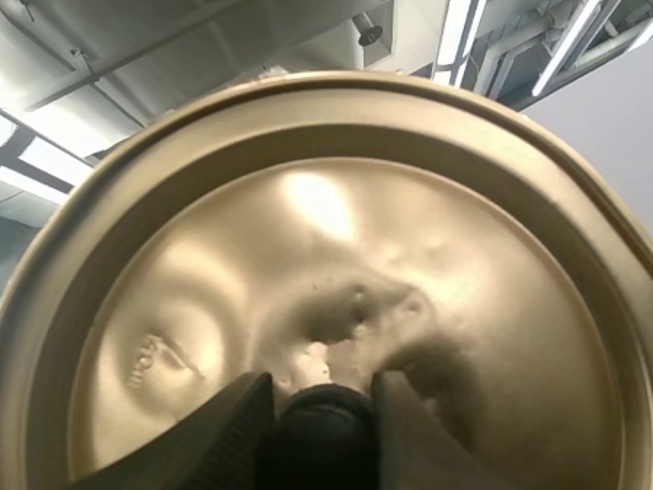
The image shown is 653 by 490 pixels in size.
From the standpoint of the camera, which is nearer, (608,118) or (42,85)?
(608,118)

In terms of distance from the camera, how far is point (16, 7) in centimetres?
114.0

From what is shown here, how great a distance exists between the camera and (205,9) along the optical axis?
4.193 feet

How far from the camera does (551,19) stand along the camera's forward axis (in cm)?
195.1

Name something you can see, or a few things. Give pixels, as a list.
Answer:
- knob [320,477]
- lid [345,243]

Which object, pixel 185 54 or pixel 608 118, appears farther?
pixel 185 54

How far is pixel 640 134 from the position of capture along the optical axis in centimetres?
38.5

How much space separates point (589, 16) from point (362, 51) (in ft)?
2.841

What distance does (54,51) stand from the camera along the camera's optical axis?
124.9cm

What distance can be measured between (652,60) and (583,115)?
0.069 meters

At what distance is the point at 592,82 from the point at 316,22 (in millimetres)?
1130

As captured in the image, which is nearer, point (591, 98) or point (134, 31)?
point (591, 98)

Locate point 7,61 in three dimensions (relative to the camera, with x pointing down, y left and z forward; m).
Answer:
(-0.379, 0.655, 1.241)

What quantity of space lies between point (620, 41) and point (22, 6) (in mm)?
2335

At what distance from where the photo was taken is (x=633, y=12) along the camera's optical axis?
2.439m

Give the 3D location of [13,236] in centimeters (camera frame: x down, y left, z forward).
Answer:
(-3.2, 115.8, 222.3)

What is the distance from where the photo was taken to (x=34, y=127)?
4.204 feet

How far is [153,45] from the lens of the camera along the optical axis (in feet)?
4.303
